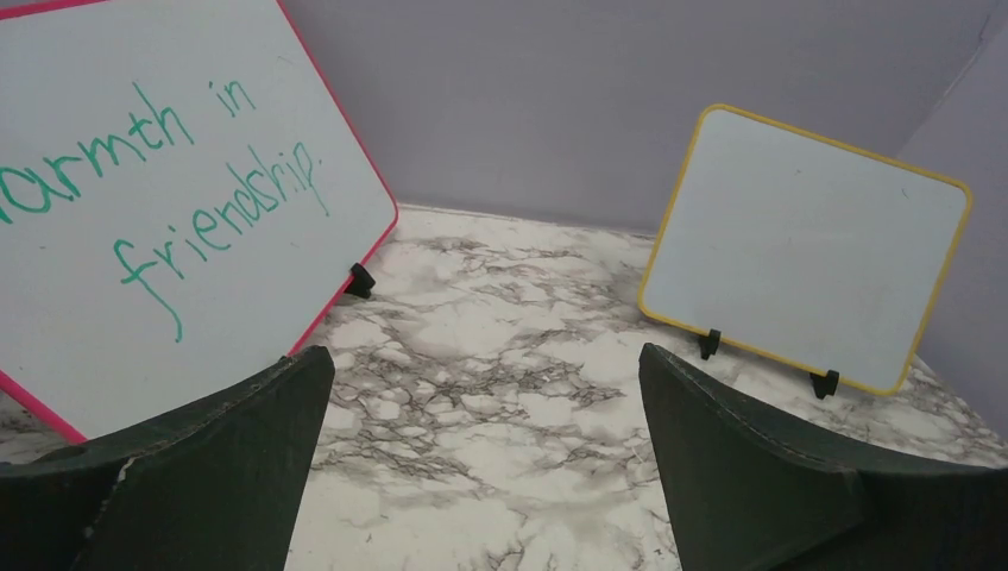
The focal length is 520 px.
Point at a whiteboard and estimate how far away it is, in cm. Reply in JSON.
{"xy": [802, 250], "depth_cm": 63.5}
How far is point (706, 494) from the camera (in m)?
0.10
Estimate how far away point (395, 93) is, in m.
0.64
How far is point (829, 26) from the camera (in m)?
0.69
